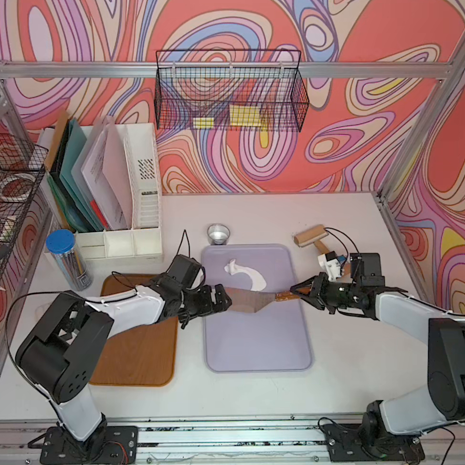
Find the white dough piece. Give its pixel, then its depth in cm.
(256, 283), 99.2 cm
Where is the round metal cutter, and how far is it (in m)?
(217, 233), 1.112 m
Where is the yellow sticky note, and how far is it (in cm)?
(239, 115), 91.7 cm
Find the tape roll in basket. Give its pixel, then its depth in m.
(1, 187), 0.878 m
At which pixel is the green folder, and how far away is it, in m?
(83, 219), 0.974 m
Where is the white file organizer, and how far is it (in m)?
(141, 242), 1.054 m
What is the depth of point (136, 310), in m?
0.59
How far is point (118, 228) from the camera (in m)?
1.04
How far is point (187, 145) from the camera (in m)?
1.12
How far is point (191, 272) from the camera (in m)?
0.76
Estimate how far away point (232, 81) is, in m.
0.96
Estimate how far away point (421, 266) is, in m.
1.07
